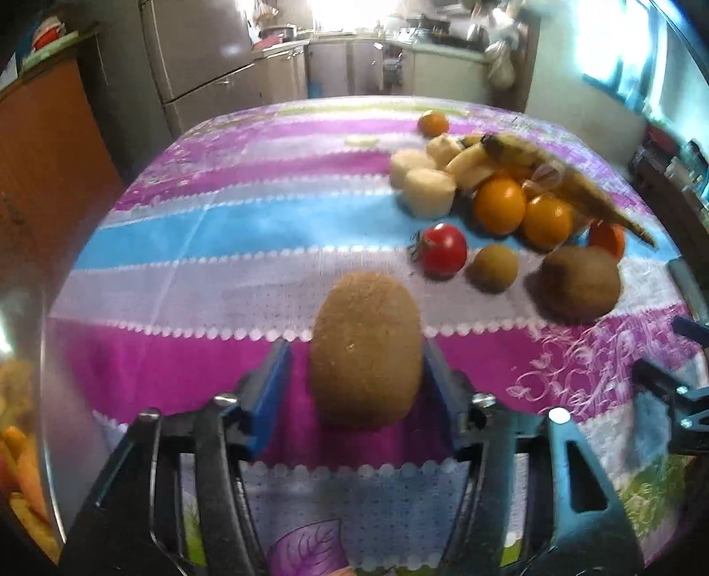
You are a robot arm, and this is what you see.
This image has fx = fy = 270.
(1) Pulling a string tight with the round yellow-orange fruit at (500, 200) as the anchor and the brown kiwi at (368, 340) as the far end, which way does it stretch in the image, right or left?
Solution: left
(2) The arm nudges the brown kiwi directly toward the round yellow-orange fruit at (500, 200). In which image direction does the brown kiwi move, left or right?
Solution: right
(3) Sweeping a ruler's edge bottom-to-top across the picture, which object does it meet first, the brown kiwi or the round yellow-orange fruit at (500, 200)?
Solution: the brown kiwi
